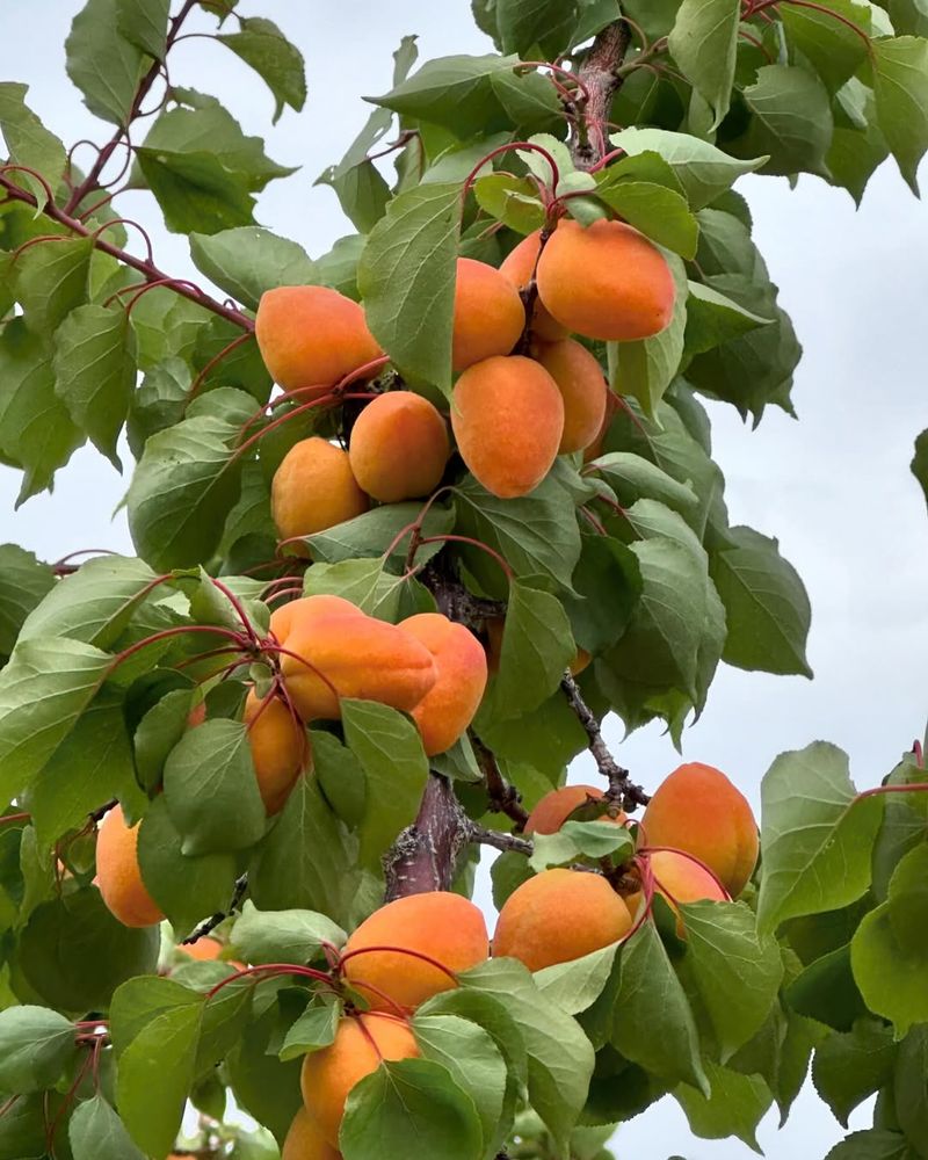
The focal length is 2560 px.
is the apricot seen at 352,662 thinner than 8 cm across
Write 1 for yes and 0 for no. 1
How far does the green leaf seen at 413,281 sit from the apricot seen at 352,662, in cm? 15.3 cm
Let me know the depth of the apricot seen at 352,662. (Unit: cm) 88.0 cm
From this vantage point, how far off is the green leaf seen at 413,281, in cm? 94.2 cm
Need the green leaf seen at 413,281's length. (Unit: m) 0.072 m
